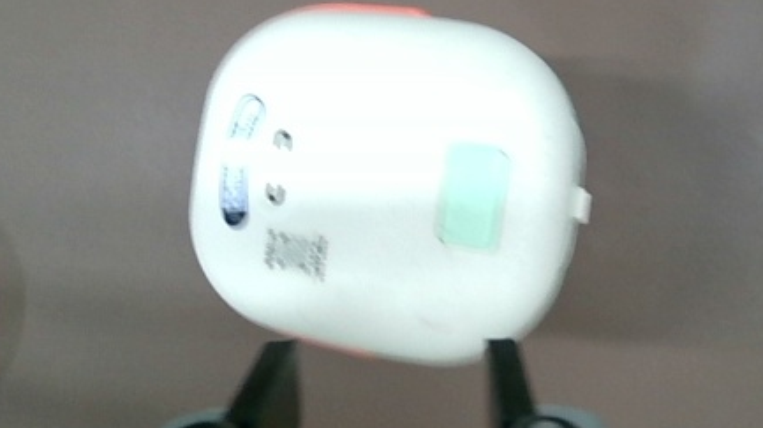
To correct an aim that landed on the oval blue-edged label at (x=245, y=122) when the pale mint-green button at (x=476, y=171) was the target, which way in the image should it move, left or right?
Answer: Right
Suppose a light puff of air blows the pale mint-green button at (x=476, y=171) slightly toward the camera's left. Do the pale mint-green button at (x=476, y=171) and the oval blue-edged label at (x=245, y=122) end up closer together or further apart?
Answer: Closer together
